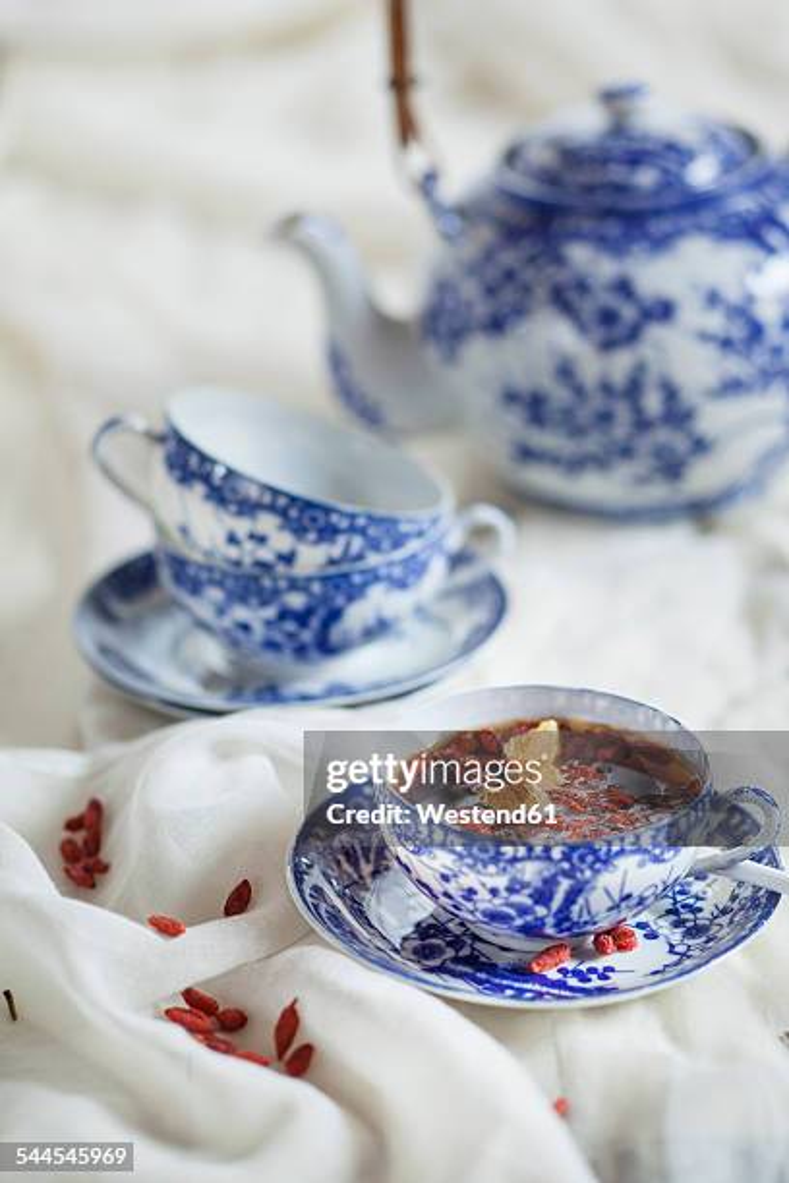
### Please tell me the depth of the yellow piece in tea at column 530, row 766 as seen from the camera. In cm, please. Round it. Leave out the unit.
73

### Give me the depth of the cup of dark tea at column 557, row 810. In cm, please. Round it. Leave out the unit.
72

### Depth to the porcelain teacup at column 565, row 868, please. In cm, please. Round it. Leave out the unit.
69

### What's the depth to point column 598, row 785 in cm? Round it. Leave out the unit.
73

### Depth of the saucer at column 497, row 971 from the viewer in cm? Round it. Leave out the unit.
71

